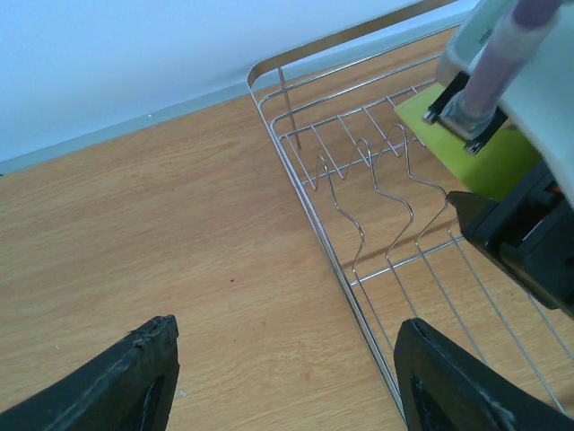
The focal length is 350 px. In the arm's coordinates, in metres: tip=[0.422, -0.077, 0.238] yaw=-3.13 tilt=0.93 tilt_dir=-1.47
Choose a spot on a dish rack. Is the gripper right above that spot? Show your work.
Dish rack: at (371, 188)
Going straight down, the gripper lands at: (316, 374)
Error right in the picture ~ 0.062 m
Error up in the picture ~ 0.177 m
Picture right, in the arm's axes = (cos(yaw), sin(yaw)) = (cos(-3.13), sin(-3.13)) = (-1.000, -0.012)
Picture up, in the arm's axes = (-sin(yaw), cos(yaw)) = (0.012, -1.000)
Move = error right * picture right + error up * picture up = 0.062 * (-1.000, -0.012) + 0.177 * (0.012, -1.000) = (-0.060, -0.178) m
Goal = tip + move = (0.422, -0.077) + (-0.060, -0.178) = (0.362, -0.255) m
Distance to move = sqrt((-0.060)**2 + (-0.178)**2) = 0.188 m
Lined up (within 0.02 m)? 0.188 >= 0.02, so no
